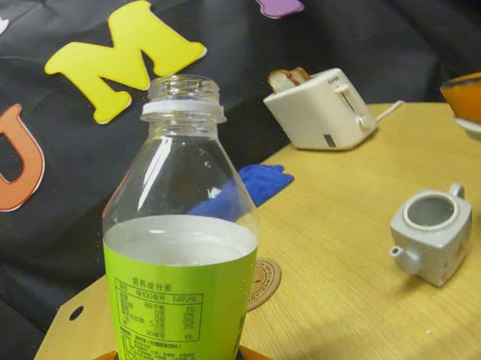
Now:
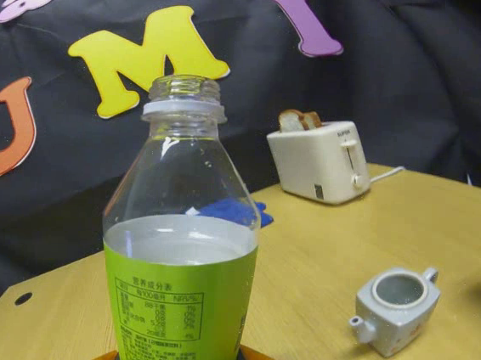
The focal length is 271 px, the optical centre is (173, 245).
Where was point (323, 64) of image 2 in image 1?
[290, 23]
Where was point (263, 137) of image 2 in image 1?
[260, 103]
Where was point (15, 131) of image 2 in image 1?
[23, 158]
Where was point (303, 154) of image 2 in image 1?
[303, 108]
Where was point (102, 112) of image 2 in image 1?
[100, 119]
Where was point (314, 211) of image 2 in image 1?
[331, 160]
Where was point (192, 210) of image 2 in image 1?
moved
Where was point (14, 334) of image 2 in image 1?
[78, 344]
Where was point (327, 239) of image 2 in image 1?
[351, 185]
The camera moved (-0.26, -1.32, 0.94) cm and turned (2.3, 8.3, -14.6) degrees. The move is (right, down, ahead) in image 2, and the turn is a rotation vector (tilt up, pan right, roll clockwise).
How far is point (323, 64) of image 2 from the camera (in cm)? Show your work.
In image 1: (290, 23)
Lens distortion: too large to triangulate
Estimated depth ≈ 50.5 cm
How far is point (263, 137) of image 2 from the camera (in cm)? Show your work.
In image 1: (260, 103)
Lens distortion: too large to triangulate
Estimated depth ≈ 60.2 cm
